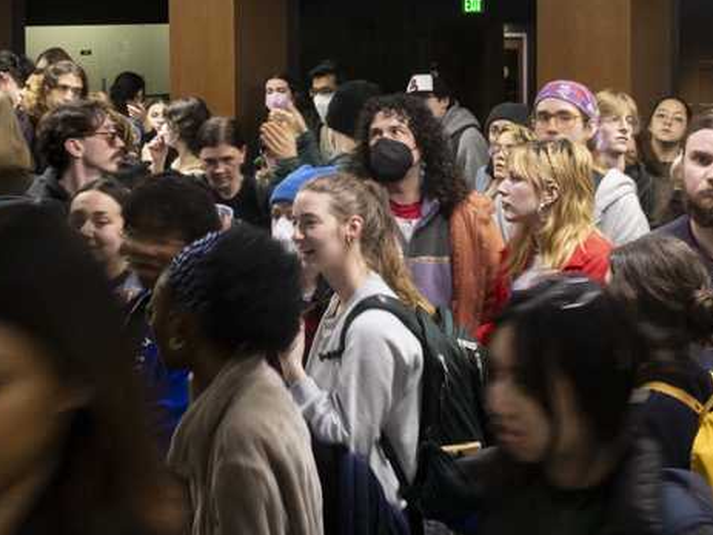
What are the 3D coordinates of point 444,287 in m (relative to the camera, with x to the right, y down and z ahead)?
(0.30, 0.07, 5.53)

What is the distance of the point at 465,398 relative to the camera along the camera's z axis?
13.2 feet

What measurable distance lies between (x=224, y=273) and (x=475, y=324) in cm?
269

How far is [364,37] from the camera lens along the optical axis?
16.3 metres

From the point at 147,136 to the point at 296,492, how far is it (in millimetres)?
8531

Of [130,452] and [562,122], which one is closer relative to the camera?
[130,452]

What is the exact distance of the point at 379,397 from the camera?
3664 mm

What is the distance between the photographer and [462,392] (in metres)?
4.02

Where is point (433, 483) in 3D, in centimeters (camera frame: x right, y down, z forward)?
(13, 36, 269)

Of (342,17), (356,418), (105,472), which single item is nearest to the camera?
(105,472)

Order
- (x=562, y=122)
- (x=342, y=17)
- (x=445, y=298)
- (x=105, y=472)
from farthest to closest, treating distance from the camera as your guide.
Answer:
(x=342, y=17), (x=562, y=122), (x=445, y=298), (x=105, y=472)

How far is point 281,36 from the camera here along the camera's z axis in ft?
43.4

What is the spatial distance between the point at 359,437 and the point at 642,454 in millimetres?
1558

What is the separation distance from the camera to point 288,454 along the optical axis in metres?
2.76

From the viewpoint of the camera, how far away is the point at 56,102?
988cm

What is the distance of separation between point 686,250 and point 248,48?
9.77 metres

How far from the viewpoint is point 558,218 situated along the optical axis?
5.25 metres

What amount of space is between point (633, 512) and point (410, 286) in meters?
2.17

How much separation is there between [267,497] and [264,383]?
0.21 meters

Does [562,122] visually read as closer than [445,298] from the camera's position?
No

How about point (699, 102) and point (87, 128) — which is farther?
point (699, 102)

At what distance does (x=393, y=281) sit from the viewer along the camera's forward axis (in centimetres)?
415

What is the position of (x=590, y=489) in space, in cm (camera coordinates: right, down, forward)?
(30, 29, 212)
